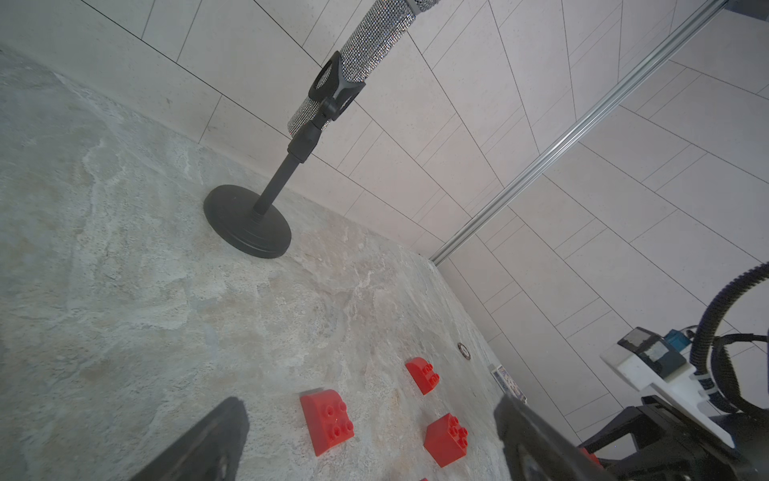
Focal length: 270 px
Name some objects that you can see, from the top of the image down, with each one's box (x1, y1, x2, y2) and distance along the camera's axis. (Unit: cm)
- silver glittery microphone: [288, 0, 439, 137], 24.0 cm
- black microphone stand: [203, 51, 365, 259], 32.2 cm
- red toy brick: [405, 357, 440, 395], 37.4 cm
- red toy brick: [300, 390, 354, 456], 22.3 cm
- red toy brick: [424, 413, 468, 467], 29.9 cm

